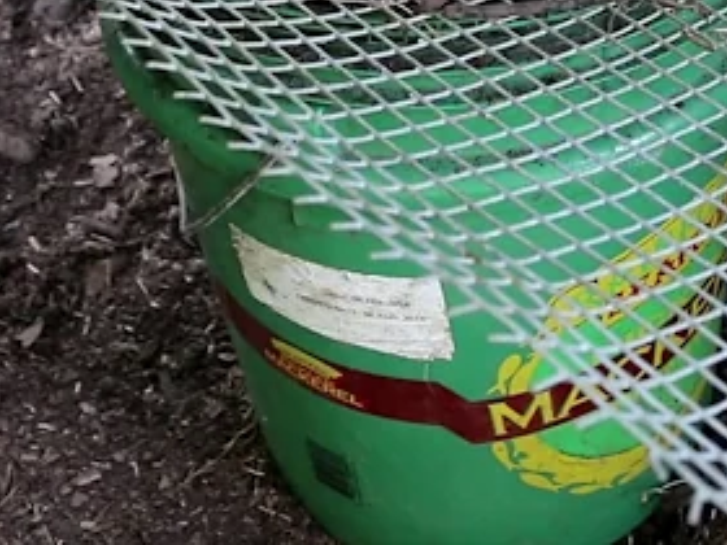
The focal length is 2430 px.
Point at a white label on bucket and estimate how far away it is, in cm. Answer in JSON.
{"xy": [349, 302], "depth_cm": 107.4}
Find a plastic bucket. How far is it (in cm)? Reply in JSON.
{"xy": [390, 328], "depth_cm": 108.0}
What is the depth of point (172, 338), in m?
1.41
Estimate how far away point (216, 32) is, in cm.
99.7
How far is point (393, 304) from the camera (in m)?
1.07
